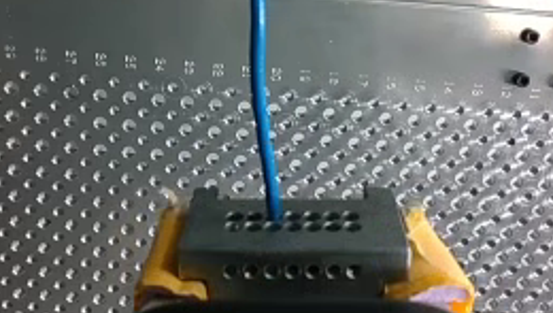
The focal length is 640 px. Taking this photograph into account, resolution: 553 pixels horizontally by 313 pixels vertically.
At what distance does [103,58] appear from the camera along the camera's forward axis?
1.426 feet

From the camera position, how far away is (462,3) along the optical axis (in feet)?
1.38

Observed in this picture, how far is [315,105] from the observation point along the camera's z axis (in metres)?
0.44

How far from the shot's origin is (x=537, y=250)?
0.48 m

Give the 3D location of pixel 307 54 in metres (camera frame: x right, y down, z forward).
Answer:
(0.021, -0.069, 0.433)

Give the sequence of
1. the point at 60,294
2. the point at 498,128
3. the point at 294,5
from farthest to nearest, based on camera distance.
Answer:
the point at 60,294 → the point at 498,128 → the point at 294,5

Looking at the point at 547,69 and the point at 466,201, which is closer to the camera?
the point at 547,69

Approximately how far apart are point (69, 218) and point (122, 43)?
0.14 m

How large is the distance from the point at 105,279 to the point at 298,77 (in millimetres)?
213

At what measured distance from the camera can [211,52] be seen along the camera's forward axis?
433 mm

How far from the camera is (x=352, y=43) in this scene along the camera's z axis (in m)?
0.43

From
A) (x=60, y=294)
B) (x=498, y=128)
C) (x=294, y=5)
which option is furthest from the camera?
(x=60, y=294)

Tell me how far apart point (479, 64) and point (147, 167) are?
0.24 meters

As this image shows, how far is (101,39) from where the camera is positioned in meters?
0.43

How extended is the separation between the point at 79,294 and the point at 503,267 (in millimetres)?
322

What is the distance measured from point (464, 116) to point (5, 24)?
318mm

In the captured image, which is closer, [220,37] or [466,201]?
[220,37]

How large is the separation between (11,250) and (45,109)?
0.11m

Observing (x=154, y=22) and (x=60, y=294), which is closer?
(x=154, y=22)

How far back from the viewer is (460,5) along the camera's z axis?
422mm

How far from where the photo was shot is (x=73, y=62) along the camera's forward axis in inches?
17.15

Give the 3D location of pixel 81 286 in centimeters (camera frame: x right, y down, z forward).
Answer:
(-14.8, 9.8, 49.1)

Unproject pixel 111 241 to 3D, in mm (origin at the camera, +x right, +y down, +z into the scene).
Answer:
(-123, 63, 481)
